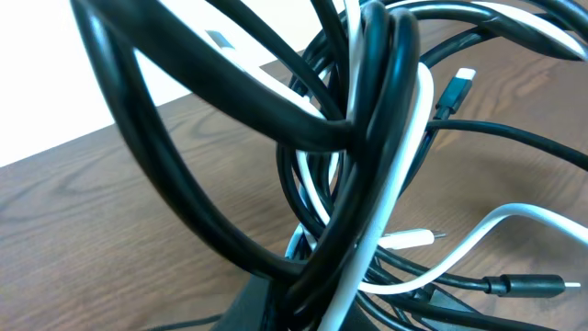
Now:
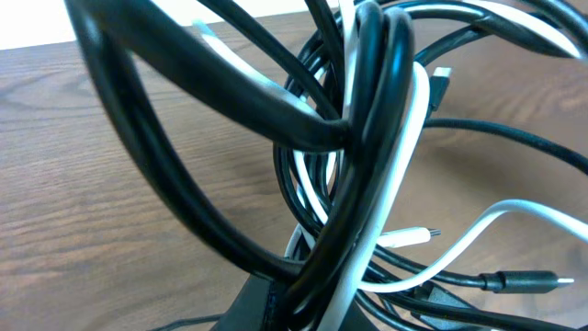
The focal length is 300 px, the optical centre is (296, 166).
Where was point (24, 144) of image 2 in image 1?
[22, 256]
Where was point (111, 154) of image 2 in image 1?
[106, 244]
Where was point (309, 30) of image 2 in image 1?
hidden
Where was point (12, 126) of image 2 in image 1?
[9, 241]
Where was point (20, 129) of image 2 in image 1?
[17, 241]
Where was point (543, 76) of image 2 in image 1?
[494, 71]
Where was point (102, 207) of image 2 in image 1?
[105, 299]
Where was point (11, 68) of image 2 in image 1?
[2, 186]
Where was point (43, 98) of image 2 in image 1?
[35, 207]
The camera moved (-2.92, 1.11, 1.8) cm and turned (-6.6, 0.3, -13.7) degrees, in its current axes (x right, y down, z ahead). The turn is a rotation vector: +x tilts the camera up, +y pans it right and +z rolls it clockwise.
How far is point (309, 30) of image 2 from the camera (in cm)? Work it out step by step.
In image 1: hidden, so can't triangulate
Depth ≈ 52.5 cm
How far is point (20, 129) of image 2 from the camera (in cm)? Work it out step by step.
In image 1: (17, 241)
Lens distortion: small
With the camera's turn undone = (17, 241) rotated by (6.6, -0.3, 13.7) degrees = (11, 138)
Disparity in x = 11 - 20 = -9 px, too small to triangulate
Depth ≈ 36.1 cm
